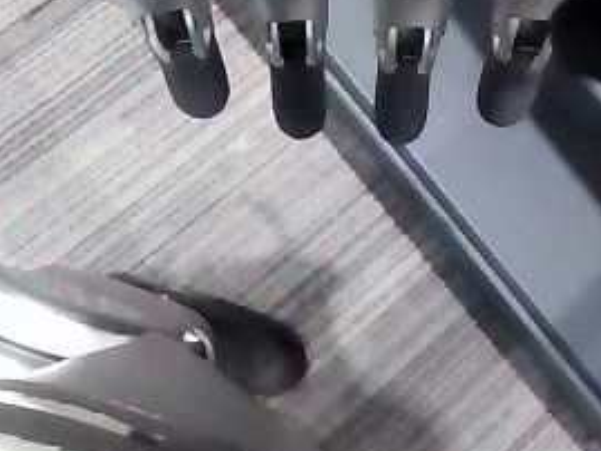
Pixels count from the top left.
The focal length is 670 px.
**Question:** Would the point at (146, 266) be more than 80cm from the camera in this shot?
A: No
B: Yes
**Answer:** A

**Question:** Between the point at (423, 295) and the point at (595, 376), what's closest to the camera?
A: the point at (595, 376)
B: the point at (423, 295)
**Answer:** A

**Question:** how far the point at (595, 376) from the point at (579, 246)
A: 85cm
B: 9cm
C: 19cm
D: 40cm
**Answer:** B

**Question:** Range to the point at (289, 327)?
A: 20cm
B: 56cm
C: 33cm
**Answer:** B

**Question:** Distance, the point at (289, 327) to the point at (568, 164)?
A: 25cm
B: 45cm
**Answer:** A

